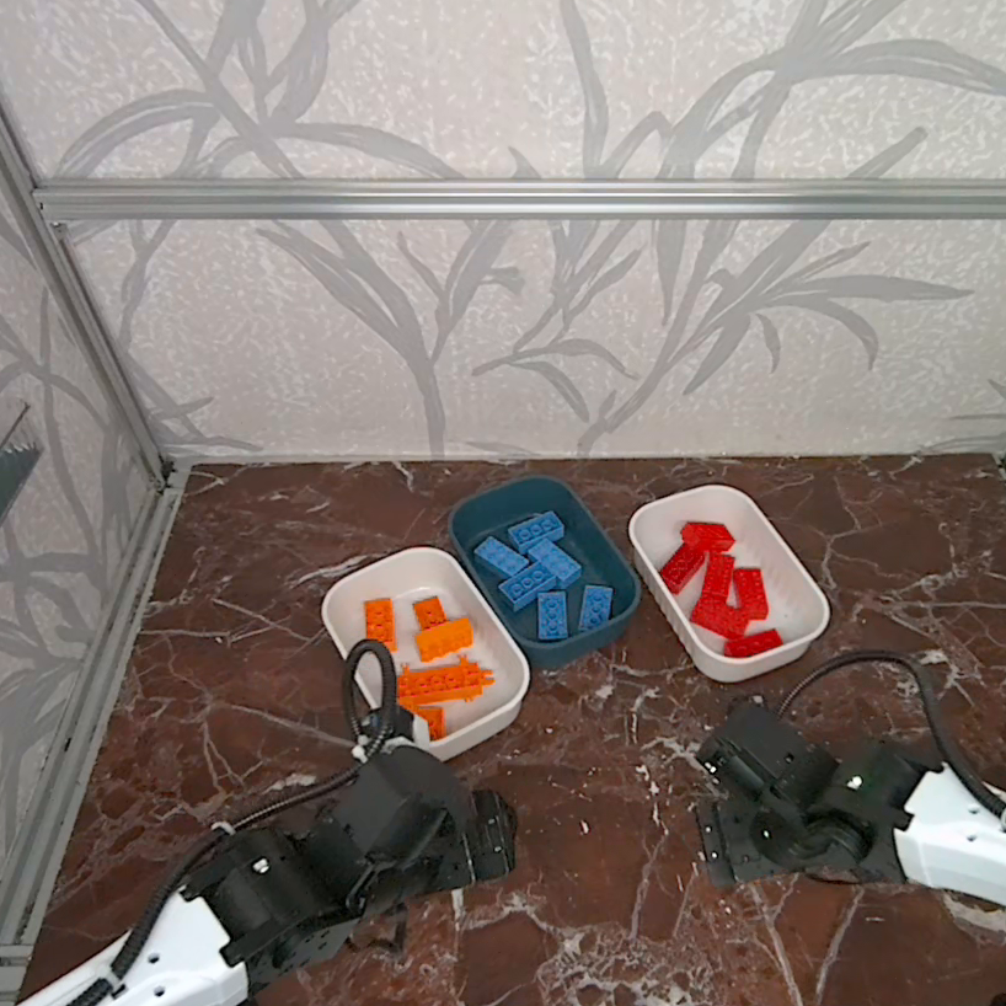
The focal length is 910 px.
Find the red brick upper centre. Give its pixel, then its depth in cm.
(702, 545), 110.2 cm
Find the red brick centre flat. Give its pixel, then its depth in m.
(738, 638), 1.037 m
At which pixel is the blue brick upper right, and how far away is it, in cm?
(501, 556), 109.8 cm
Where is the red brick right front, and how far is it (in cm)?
(680, 567), 108.3 cm
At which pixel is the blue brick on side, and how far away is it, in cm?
(535, 530), 112.5 cm
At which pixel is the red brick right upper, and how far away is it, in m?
(752, 597), 1.075 m
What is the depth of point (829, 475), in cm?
122.2
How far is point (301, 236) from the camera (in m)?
1.02
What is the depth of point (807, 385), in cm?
119.2
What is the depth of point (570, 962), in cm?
82.9
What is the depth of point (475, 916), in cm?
85.4
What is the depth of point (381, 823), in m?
0.57
